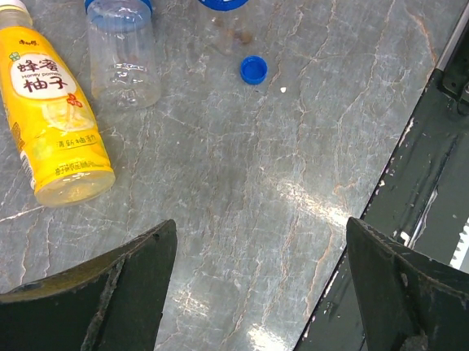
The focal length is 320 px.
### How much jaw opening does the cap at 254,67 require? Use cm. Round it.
The cap at 254,67: about 3 centimetres.

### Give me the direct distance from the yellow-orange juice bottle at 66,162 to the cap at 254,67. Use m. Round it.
Close to 0.22 metres.

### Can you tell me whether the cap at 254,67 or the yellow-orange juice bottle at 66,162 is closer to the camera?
Looks like the yellow-orange juice bottle.

